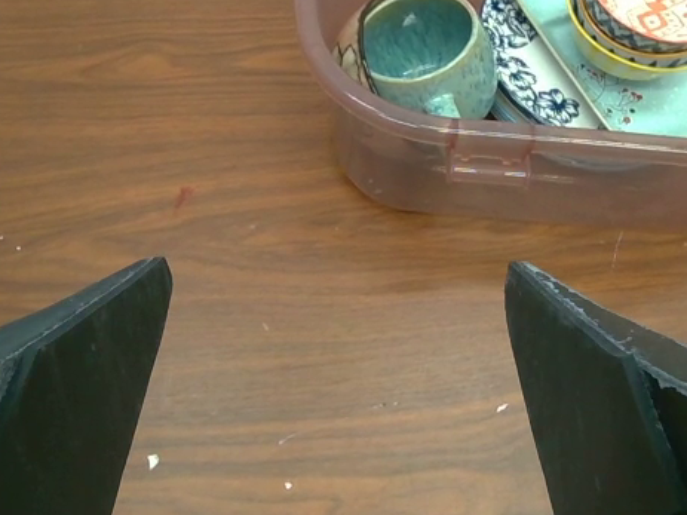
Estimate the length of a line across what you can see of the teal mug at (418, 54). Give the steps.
True span ≈ 9.2 cm
Edge pixels: (362, 54), (493, 54)
Span in the image = 493 - 362 = 131 px
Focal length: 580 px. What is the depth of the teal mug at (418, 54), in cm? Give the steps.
Depth = focal length * true span / span in the image = 580 * 9.2 / 131 = 40.7 cm
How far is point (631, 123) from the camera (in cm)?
45.5
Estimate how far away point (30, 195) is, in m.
0.448
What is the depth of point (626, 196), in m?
0.398
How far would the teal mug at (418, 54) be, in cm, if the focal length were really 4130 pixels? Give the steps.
Depth = focal length * true span / span in the image = 4130 * 9.2 / 131 = 290.0 cm
